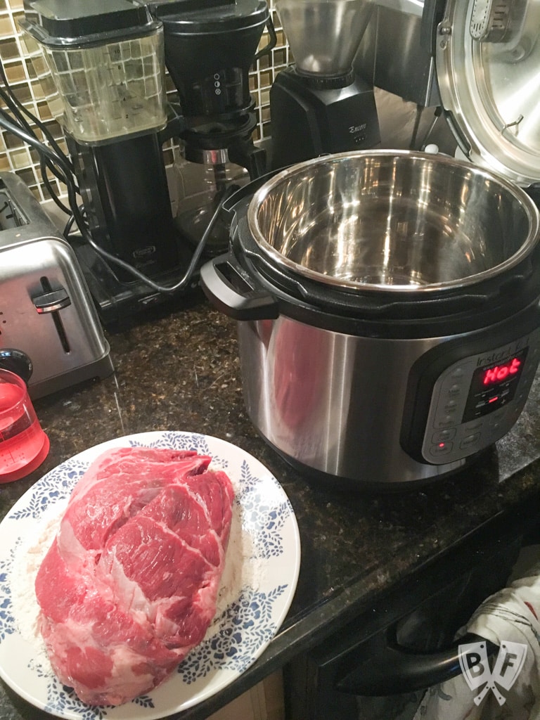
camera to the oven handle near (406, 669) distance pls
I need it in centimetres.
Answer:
80.3 cm
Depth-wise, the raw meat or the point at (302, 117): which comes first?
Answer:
the raw meat
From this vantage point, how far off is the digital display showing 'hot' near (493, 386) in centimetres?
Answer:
70.6 cm
